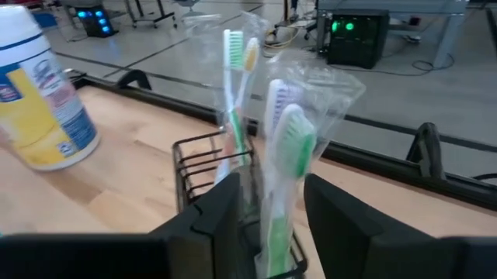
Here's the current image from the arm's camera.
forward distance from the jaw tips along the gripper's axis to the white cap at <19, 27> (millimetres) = 235
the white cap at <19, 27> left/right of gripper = left
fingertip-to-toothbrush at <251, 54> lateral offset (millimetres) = left by 9
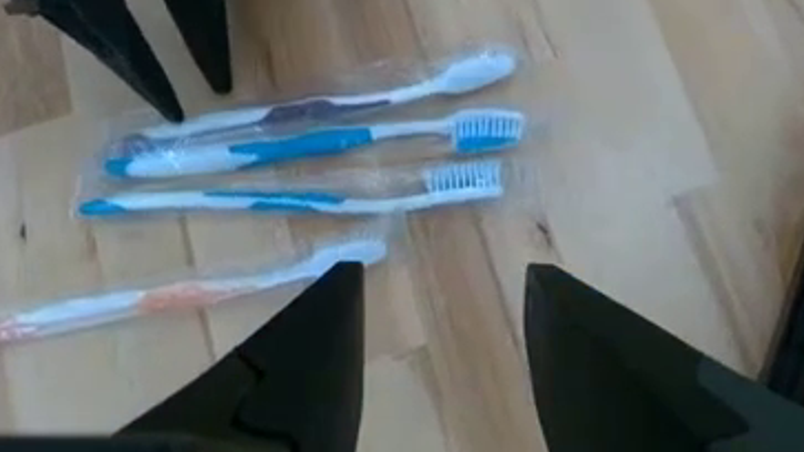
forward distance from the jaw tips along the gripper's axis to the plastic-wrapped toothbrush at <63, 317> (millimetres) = 177
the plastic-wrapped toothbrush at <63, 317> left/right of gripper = left
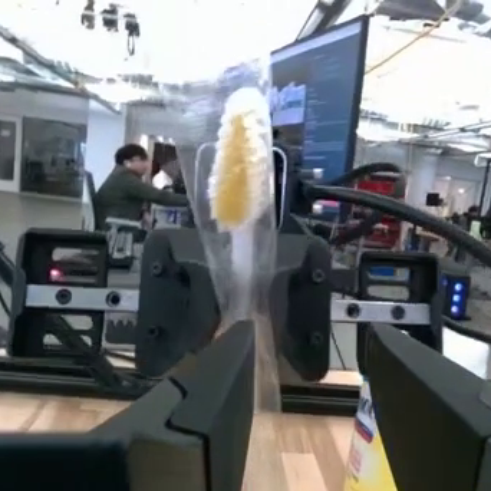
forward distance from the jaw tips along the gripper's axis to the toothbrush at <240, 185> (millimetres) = 10
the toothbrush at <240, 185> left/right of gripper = left
